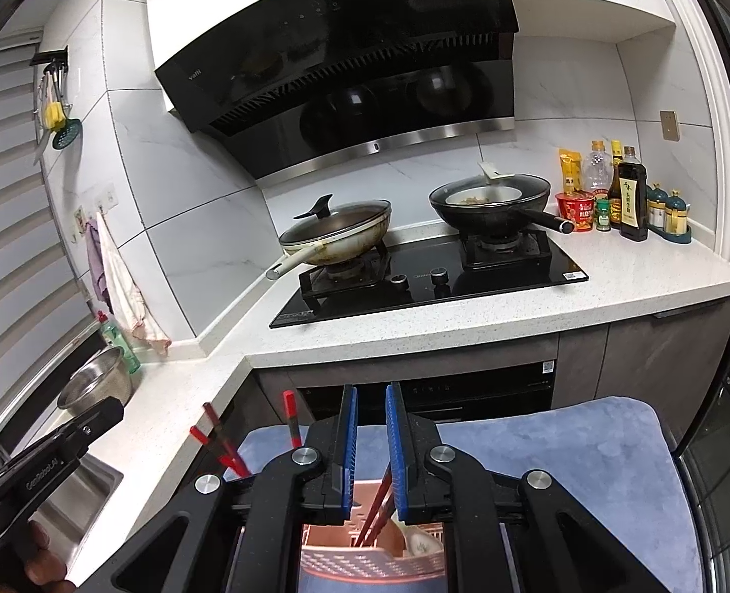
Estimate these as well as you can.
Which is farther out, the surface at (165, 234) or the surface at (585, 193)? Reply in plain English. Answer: The farther one is the surface at (585, 193).
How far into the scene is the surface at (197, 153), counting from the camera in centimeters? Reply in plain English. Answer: I'd estimate 77.5 cm.
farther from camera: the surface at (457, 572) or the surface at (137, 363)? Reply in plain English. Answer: Probably the surface at (137, 363).
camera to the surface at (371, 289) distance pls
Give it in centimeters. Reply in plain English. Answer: The depth is 79.0 cm.
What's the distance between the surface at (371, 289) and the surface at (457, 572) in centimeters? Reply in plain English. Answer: ~75.4 cm
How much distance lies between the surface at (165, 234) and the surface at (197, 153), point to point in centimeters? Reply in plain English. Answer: About 30.5 cm.
